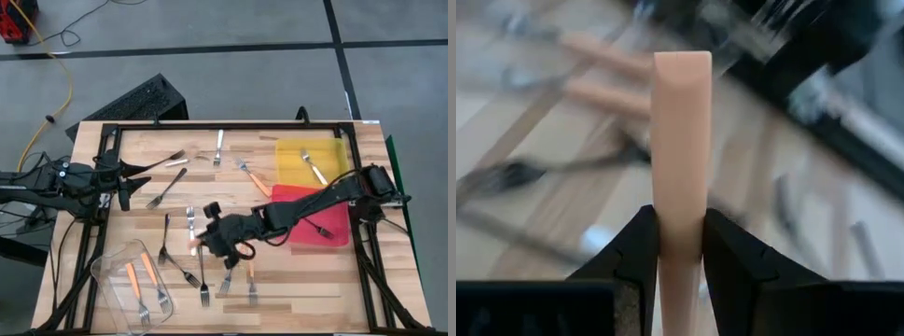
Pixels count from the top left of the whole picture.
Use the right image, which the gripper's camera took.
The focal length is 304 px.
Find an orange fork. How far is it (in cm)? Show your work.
Pixel: (681, 149)
Edges: (654, 192), (706, 193)
Size in pixels = √((706 − 654)² + (193 − 192)²) = 52 px
Real size ≈ 1.7 cm
Depth = focal length × real size ÷ size in pixels = 304 × 1.7 ÷ 52 = 9.9 cm
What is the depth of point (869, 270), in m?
0.374
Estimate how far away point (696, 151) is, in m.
0.092
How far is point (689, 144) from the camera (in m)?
0.092
